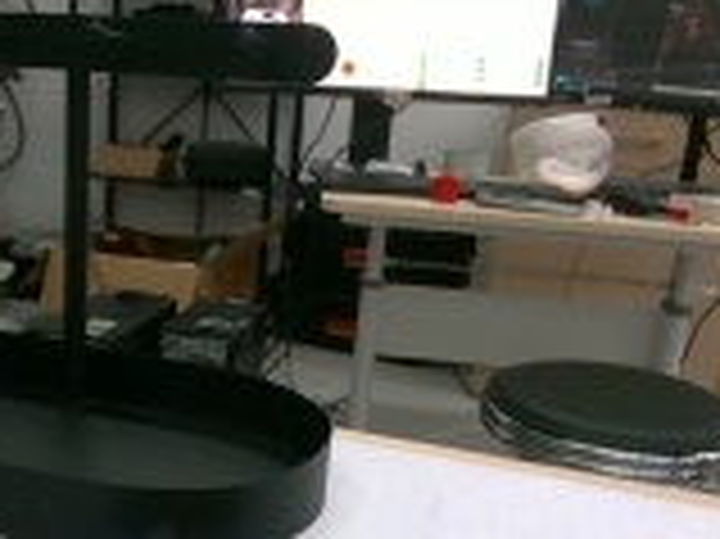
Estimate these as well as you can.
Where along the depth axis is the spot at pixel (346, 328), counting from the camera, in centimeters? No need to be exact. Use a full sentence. The distance between the lens and the spot at pixel (346, 328) is 317 centimeters.
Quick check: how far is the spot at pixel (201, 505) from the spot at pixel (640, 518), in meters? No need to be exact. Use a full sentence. The distance separating the spot at pixel (201, 505) and the spot at pixel (640, 518) is roughly 0.21 meters.
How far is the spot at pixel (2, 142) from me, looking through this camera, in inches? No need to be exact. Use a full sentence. Looking through the camera, the spot at pixel (2, 142) is about 142 inches away.
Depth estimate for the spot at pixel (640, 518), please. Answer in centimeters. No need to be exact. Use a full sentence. The z-distance from the camera to the spot at pixel (640, 518) is 45 centimeters.
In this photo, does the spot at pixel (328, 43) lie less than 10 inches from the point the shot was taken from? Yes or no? No
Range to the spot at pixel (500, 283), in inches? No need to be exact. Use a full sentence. The depth of the spot at pixel (500, 283) is 101 inches.
